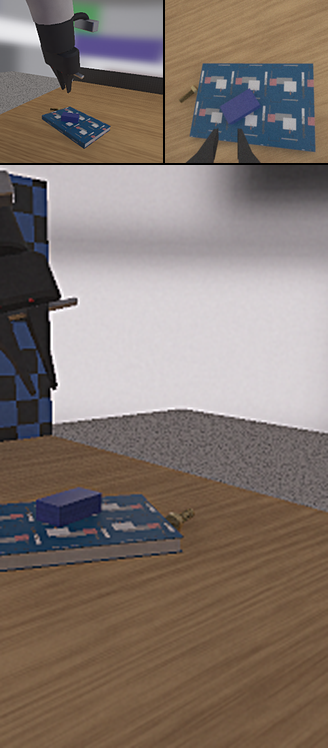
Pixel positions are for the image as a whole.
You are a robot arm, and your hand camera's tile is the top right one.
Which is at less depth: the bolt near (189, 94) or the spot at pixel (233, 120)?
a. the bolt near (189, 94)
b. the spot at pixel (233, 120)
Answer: b.
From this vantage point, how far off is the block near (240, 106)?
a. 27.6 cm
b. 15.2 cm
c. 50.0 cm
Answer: a.
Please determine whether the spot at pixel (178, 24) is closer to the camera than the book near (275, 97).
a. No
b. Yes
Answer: a.
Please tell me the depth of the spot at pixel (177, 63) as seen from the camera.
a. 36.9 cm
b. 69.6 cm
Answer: a.
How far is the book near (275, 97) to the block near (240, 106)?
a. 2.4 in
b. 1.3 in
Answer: a.
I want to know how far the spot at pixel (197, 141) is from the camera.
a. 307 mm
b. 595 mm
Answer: a.
